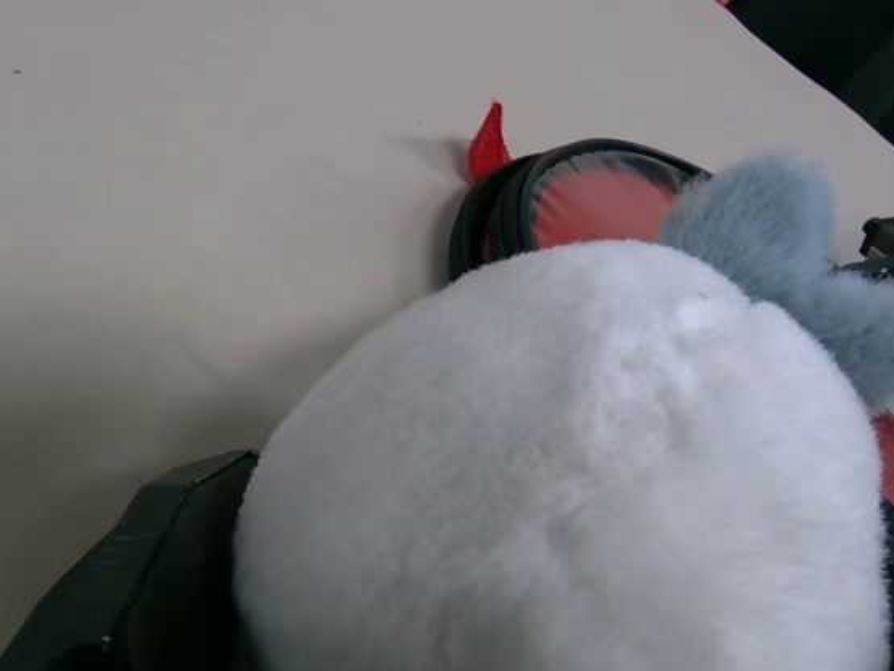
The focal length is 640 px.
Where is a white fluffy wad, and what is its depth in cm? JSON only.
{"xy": [575, 519], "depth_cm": 5.7}
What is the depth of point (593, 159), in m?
0.186
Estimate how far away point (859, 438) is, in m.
0.067
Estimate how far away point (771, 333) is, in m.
0.069
